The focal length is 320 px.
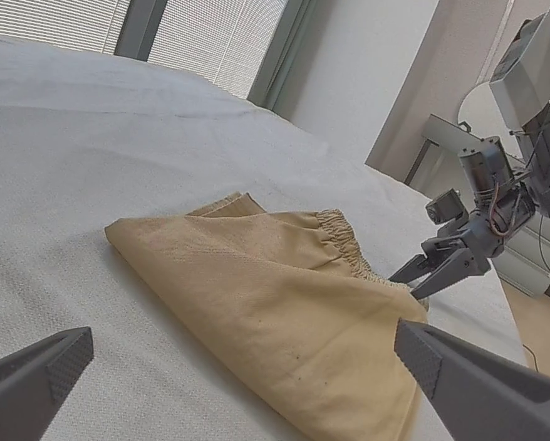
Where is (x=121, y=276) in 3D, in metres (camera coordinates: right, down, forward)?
(-0.114, 0.045, 0.229)

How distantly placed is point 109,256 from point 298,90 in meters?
2.059

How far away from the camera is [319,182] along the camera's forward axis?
2.173 ft

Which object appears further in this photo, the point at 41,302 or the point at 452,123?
the point at 452,123

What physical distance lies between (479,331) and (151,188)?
1.522ft

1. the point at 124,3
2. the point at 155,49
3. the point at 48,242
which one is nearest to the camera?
the point at 48,242

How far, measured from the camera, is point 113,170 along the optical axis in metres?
0.349

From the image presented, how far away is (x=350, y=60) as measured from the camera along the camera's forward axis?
189.3cm

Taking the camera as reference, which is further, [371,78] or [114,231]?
[371,78]

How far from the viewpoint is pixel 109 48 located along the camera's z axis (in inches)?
47.26

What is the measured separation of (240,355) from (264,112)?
1.174 meters

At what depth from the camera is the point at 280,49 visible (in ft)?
6.108

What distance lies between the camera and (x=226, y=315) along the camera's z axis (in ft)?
0.673

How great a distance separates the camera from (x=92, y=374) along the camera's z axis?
0.159 m

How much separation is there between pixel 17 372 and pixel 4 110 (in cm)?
45.1

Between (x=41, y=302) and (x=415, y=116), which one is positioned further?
(x=415, y=116)

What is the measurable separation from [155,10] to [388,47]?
1.397 meters

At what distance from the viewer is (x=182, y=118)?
0.663 metres

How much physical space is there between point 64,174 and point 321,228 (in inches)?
11.29

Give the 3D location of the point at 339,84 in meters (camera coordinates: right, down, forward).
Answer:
(0.432, -0.860, 1.962)

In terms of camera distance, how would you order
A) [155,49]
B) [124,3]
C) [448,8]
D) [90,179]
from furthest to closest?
[448,8]
[155,49]
[124,3]
[90,179]

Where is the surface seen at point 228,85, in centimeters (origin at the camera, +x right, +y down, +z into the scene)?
(-28.9, -85.6, 192.7)

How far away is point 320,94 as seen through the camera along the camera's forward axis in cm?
202.3
